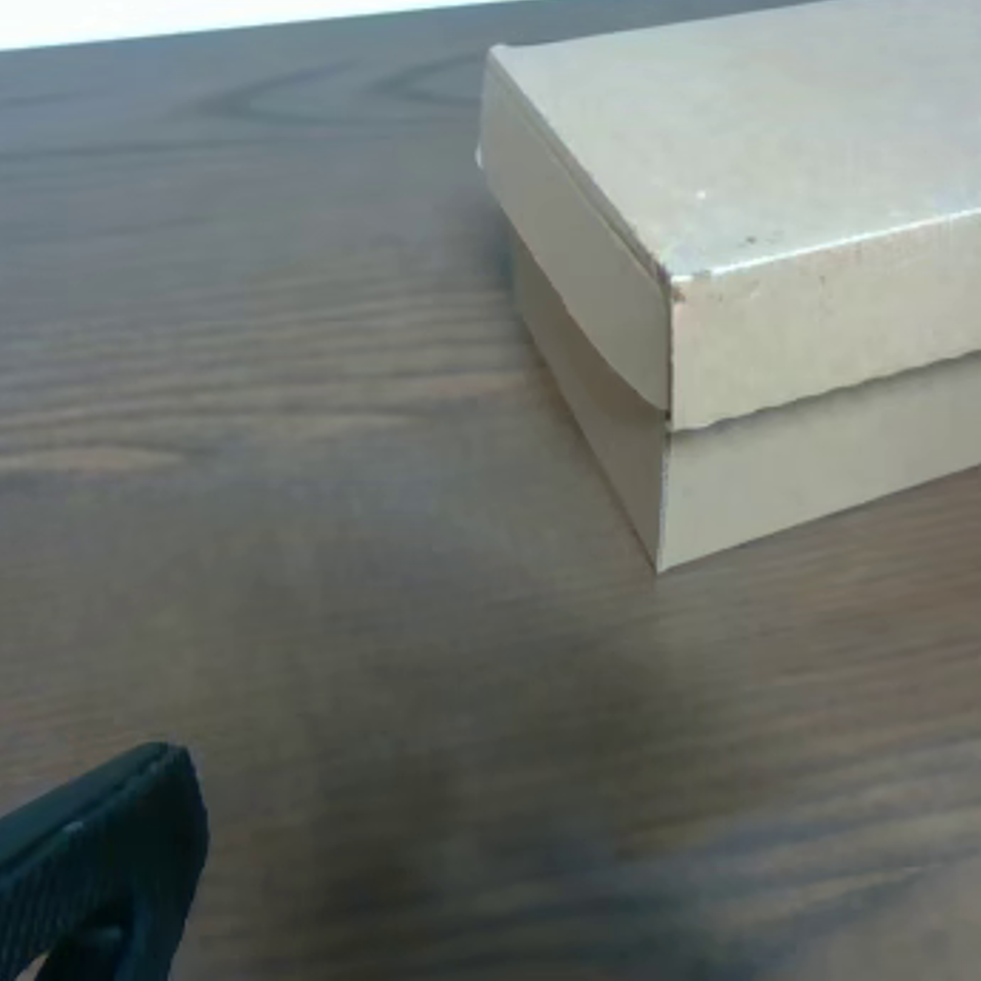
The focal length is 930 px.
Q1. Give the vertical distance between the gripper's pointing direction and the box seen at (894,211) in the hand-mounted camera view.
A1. up by 3.3 centimetres

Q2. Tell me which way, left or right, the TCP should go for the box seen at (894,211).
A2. right

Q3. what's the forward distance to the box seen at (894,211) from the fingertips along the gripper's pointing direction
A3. about 14.4 centimetres

